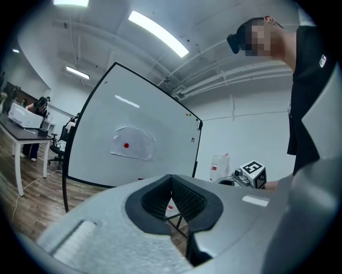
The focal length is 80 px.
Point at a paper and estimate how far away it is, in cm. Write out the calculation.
Location: (133, 143)
Edge pixels: (130, 157), (138, 128)
Size in pixels = sqrt((138 - 130)^2 + (157 - 128)^2) = 30 px
Real size ≈ 22.8 cm
Depth = focal length * real size / size in pixels = 80 * 22.8 / 30 = 60.8 cm
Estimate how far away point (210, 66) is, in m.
1.53
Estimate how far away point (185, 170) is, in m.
0.91
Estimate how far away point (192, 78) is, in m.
2.04
